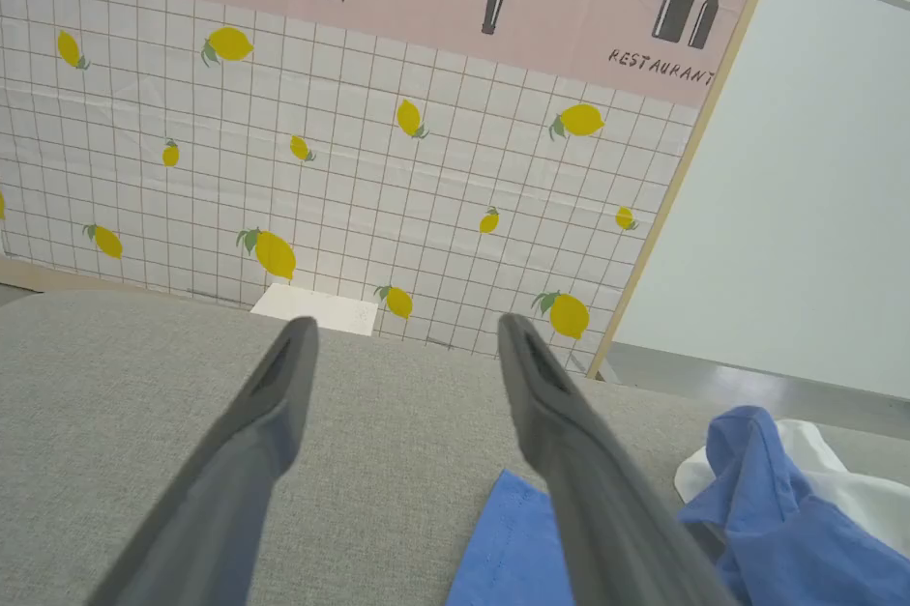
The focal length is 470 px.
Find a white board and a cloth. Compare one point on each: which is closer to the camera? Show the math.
White board: pixel (827, 274), depth ≈ 105.2 cm
Cloth: pixel (831, 591), depth ≈ 19.6 cm
Comparison: 19.6 < 105.2
Closer to the camera: cloth
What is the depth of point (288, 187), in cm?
87.5
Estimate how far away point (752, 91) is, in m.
0.906
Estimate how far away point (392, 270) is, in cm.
93.1
